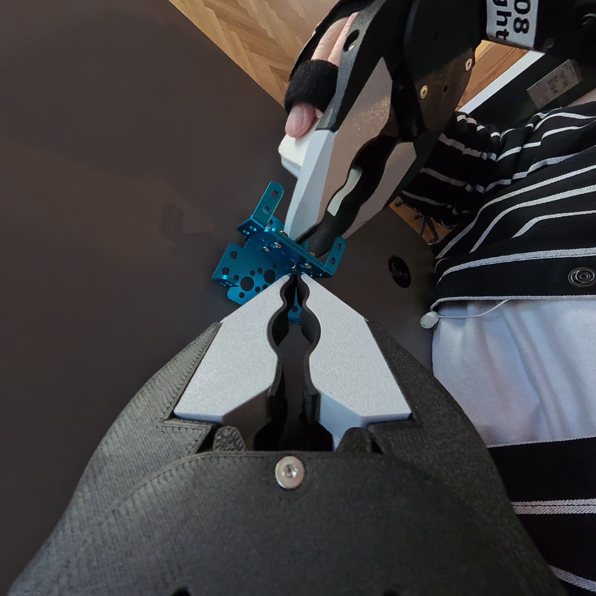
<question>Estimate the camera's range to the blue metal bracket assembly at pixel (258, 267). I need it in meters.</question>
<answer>0.144 meters</answer>
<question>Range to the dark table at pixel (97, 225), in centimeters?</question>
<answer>11.4 centimeters</answer>
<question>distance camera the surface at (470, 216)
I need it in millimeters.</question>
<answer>266 millimeters</answer>
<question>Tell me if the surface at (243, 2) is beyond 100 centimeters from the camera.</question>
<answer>yep</answer>
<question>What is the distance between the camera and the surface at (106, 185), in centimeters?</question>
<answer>12.1 centimeters</answer>
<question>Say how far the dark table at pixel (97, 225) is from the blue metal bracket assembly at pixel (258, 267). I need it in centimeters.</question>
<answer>7.7 centimeters</answer>
